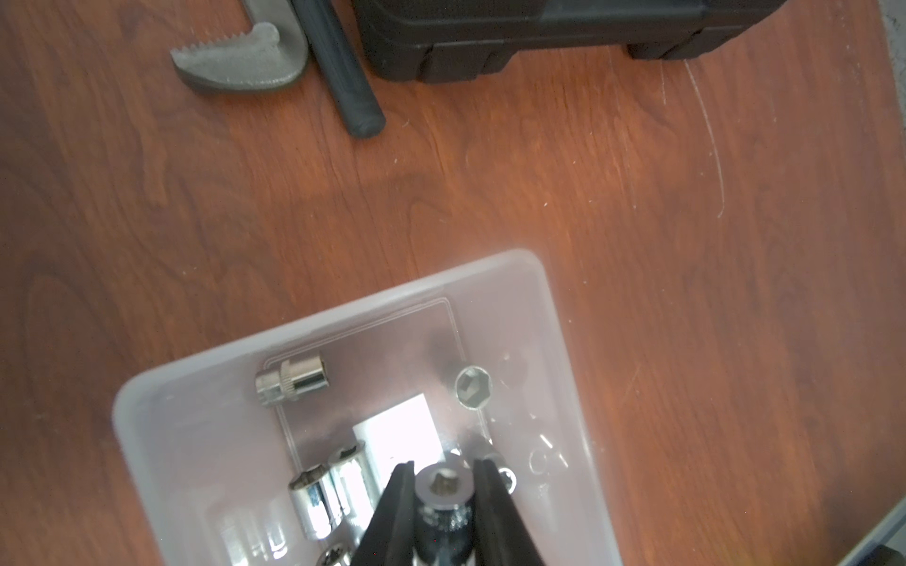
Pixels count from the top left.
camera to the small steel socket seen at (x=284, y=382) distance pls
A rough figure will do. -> About 0.13 m from the camera.
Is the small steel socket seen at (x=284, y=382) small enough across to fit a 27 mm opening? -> Yes
